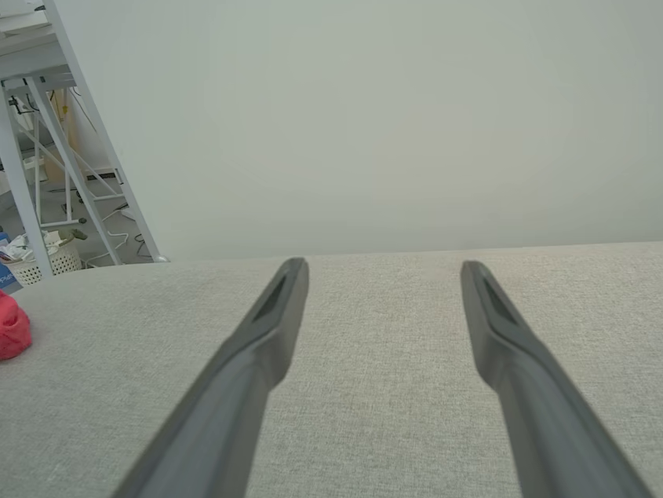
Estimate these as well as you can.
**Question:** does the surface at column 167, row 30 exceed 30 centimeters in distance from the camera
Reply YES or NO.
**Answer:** YES.

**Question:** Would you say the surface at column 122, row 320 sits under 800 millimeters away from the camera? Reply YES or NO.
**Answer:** YES.

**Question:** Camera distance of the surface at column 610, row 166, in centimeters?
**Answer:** Estimated at 54.2 centimeters.

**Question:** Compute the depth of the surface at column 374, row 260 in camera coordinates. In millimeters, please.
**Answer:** I'd estimate 487 millimeters.

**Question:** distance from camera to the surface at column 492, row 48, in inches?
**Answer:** I'd say 20.5 inches.

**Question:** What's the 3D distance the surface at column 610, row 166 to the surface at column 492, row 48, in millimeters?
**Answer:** I get 255 millimeters.

